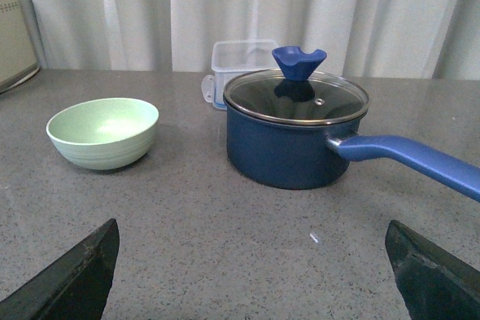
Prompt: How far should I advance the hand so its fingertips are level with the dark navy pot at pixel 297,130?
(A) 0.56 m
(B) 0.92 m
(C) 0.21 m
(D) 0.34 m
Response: (C) 0.21 m

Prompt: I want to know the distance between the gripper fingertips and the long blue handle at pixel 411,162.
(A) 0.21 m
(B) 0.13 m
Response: (A) 0.21 m

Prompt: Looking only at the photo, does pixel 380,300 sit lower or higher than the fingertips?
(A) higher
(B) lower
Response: (B) lower

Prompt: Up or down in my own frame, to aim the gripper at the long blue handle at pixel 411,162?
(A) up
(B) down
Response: (B) down

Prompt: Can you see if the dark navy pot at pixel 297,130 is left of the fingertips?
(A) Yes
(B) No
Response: (B) No

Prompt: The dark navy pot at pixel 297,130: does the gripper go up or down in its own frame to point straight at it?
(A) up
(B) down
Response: (B) down

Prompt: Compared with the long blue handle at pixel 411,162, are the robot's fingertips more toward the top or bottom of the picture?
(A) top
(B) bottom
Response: (B) bottom

